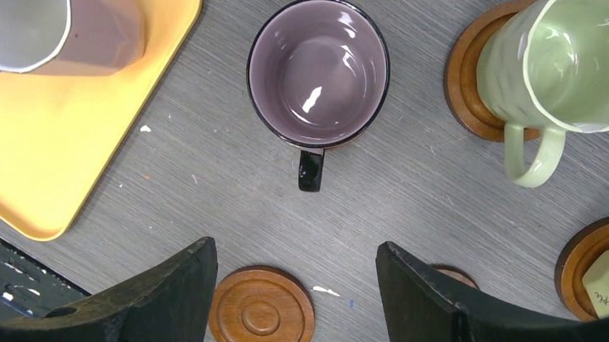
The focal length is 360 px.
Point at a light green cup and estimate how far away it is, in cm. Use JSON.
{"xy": [567, 72], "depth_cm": 27.6}
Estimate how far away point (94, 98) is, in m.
0.331
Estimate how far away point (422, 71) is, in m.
0.300
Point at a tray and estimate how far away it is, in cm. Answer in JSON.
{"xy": [42, 124], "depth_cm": 34.2}
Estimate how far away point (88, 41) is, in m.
0.233
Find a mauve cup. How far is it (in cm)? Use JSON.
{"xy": [318, 66], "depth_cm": 29.5}
